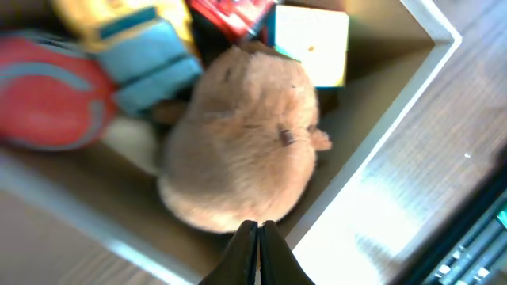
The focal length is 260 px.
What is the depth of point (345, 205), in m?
0.249
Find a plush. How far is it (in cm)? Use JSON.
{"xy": [241, 150], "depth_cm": 13.2}
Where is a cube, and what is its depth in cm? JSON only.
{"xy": [312, 43], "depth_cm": 17.5}
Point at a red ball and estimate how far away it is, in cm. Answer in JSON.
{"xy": [47, 90], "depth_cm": 11.4}
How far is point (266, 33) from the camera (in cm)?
17.7
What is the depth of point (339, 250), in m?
0.254
